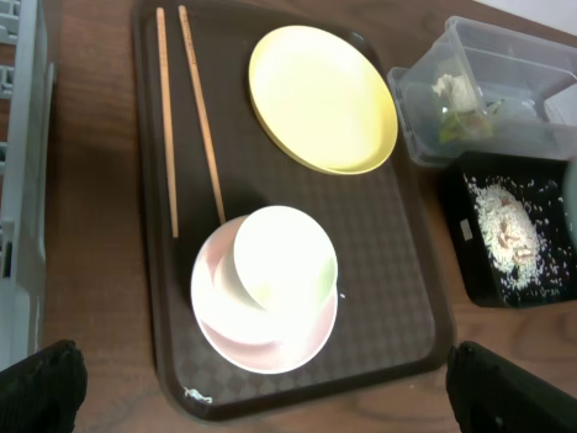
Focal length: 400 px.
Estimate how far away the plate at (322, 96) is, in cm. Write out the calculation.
Actual span ≈ 18.5 cm
Edge pixels: (260, 40), (382, 162)
Span in the image = √((382 - 260)² + (162 - 40)²) = 173 px
Distance from the camera = focal length · actual span / span in the image = 400 · 18.5 / 173 = 42.8 cm
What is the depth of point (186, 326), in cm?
31.4
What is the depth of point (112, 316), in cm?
29.8
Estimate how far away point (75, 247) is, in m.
0.303
